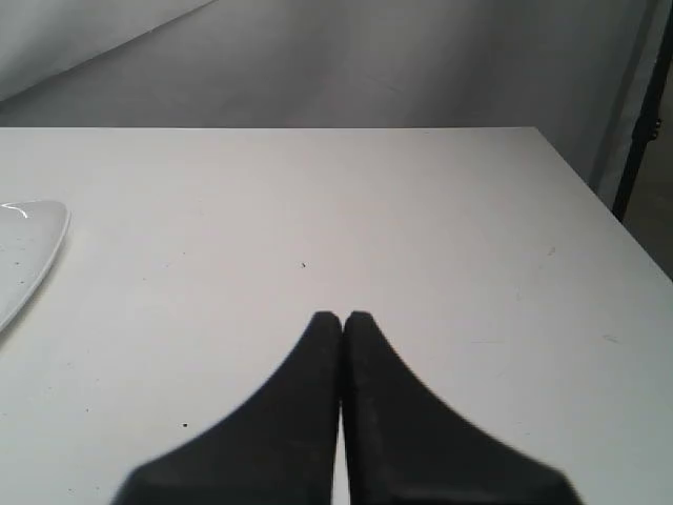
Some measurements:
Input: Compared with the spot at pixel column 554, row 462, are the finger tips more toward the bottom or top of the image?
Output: top
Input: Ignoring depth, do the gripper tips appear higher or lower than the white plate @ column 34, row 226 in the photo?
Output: lower
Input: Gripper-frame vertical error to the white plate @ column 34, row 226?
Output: down 8.5 cm
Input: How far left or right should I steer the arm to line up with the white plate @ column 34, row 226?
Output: left 26.6 cm
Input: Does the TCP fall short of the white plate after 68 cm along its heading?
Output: no
